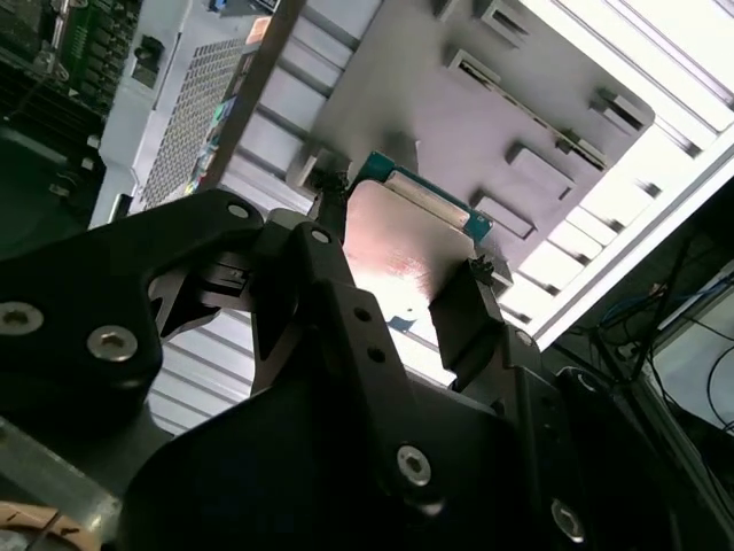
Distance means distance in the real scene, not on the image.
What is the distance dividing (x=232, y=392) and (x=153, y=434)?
0.488m

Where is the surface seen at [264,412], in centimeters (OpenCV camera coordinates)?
(-1.5, 2.1, 6.9)

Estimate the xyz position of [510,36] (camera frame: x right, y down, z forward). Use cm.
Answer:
(9.7, -15.7, 29.9)

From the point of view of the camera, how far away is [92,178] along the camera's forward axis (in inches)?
14.34

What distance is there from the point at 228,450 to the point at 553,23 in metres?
0.361

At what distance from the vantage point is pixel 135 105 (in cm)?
19.8

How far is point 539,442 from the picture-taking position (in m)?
0.078

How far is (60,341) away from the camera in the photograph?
60 mm

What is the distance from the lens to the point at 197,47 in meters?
0.210

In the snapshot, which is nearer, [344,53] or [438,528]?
[438,528]

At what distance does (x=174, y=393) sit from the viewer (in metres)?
0.533

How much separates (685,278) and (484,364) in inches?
58.21

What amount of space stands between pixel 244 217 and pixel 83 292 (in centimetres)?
4.3

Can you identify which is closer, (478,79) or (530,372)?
(530,372)

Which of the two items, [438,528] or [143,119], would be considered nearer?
[438,528]

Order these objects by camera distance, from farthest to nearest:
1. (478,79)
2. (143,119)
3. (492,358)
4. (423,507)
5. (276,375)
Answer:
(478,79) → (143,119) → (492,358) → (276,375) → (423,507)

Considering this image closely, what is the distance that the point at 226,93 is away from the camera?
0.308 m

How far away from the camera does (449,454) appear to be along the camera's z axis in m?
0.068

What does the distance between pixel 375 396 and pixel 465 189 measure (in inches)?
13.10

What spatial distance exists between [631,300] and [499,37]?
1249 millimetres

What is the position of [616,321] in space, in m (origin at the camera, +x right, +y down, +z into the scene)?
(0.739, 0.143, 1.329)

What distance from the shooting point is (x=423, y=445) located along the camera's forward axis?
0.216ft

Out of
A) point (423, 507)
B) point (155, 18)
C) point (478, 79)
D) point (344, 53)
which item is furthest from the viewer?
point (344, 53)
